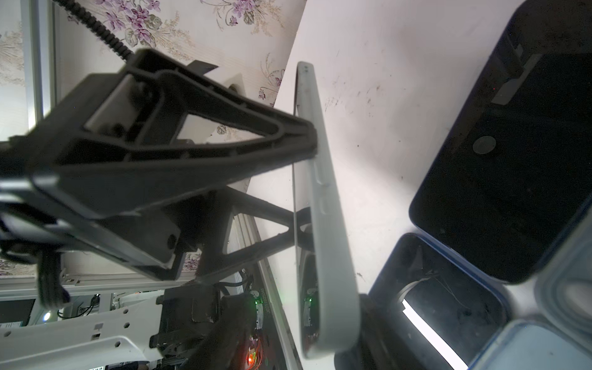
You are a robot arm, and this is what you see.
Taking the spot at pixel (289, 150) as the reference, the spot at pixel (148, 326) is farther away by 196 mm.
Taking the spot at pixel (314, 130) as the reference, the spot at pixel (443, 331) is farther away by 48 mm.
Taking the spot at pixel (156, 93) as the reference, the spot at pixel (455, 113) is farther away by 67 mm.
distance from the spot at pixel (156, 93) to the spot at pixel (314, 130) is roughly 64 mm
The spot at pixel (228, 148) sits 75 mm from the camera.
